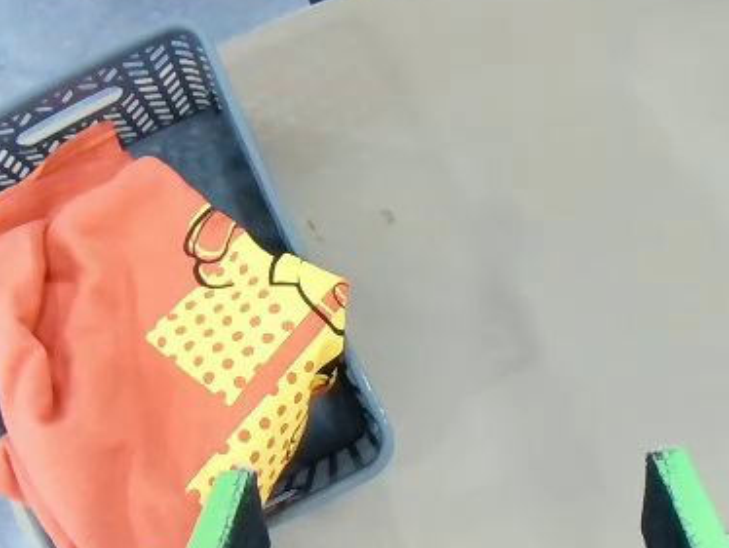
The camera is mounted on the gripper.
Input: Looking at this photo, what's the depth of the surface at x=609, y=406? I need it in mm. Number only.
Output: 511
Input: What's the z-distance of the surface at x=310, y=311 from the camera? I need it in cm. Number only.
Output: 37.0
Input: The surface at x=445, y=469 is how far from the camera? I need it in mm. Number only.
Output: 505
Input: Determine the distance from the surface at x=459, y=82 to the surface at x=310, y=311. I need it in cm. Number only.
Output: 26.8
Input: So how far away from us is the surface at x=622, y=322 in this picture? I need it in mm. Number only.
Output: 520
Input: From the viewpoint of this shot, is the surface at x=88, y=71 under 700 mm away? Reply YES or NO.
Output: YES.
